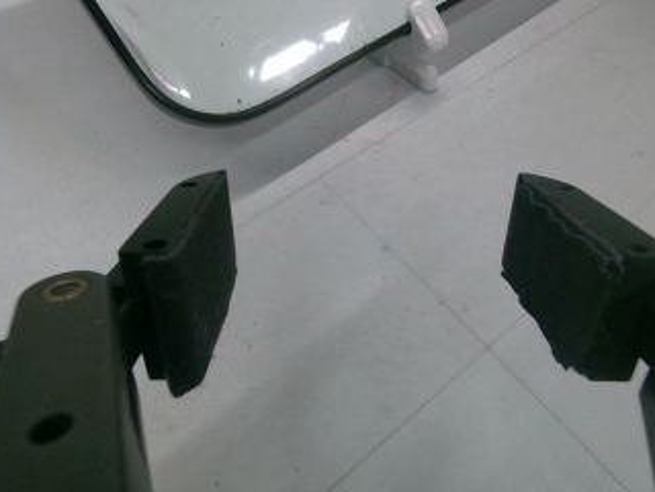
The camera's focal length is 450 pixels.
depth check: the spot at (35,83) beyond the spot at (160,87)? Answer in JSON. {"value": true}
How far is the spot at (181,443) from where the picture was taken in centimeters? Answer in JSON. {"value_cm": 13.4}
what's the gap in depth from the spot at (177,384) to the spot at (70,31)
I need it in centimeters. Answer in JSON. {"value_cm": 16.5}
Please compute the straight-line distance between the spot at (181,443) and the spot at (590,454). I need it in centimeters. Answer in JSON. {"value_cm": 12.1}
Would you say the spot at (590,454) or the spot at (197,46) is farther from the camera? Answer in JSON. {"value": "spot at (197,46)"}
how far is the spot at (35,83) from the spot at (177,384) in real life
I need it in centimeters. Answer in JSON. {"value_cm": 21.4}
